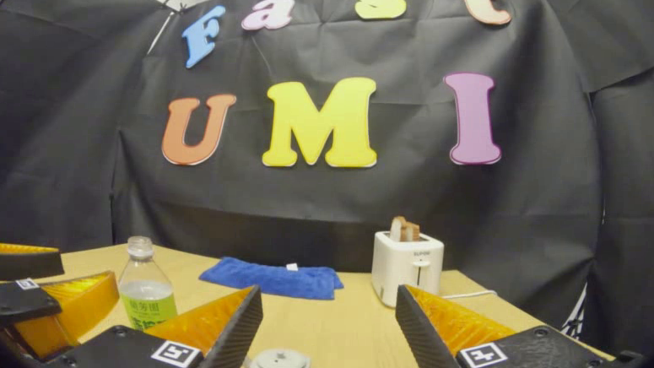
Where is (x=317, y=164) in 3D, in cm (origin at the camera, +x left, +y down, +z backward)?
(2.8, -6.7, -79.5)

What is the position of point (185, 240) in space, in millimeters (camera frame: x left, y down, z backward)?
(515, 240, -860)

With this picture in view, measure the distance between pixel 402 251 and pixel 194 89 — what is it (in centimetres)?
101.8

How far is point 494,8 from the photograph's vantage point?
0.659 meters

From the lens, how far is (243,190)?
826 millimetres

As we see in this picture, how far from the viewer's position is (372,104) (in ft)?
2.520

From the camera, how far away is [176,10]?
3.619ft

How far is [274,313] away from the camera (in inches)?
18.59

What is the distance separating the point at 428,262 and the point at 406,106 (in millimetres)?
505

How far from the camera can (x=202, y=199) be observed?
0.851 meters

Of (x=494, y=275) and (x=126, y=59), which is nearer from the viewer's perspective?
(x=494, y=275)

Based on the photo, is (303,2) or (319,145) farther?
(303,2)

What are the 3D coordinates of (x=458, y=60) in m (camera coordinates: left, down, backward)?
(-0.420, -0.443, -0.695)

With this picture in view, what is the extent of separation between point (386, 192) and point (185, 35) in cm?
129.9

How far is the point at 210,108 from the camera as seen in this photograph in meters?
0.906

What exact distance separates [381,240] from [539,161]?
1.736 feet

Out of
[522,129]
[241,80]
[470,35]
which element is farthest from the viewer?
[241,80]

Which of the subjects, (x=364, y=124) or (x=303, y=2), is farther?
(x=303, y=2)

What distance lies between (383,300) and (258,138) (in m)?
0.654

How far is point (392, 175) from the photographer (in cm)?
73.3

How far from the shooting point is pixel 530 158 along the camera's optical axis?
1.983 feet

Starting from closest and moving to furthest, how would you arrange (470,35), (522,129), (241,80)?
(522,129), (470,35), (241,80)

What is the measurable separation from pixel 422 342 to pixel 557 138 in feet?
2.700
